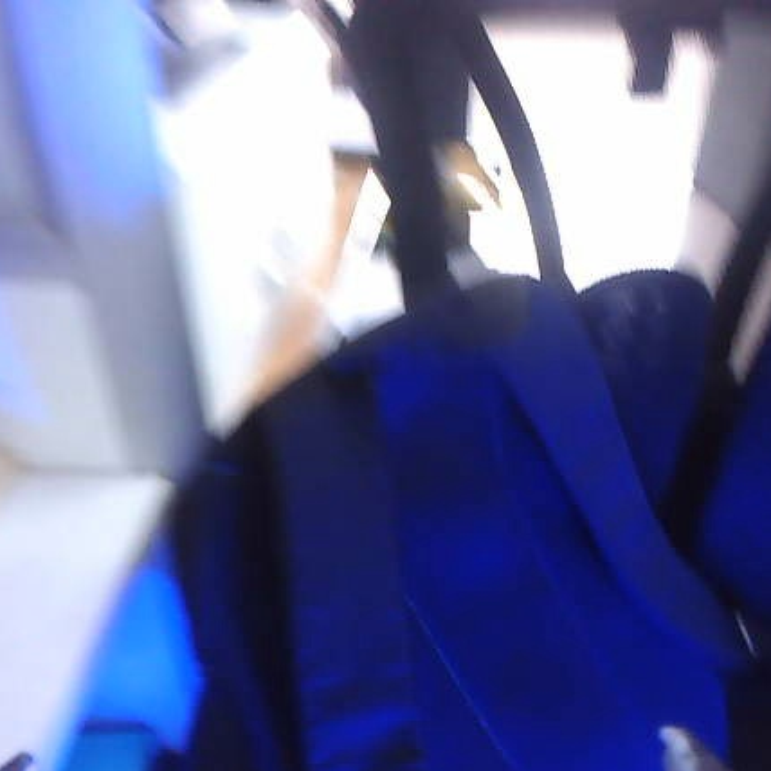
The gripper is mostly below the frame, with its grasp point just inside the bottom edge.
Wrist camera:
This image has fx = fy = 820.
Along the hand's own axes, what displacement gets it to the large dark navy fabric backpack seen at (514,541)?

Right 5.6 centimeters, then down 21.7 centimeters, then forward 33.7 centimeters

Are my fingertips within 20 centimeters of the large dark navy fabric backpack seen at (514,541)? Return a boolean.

False

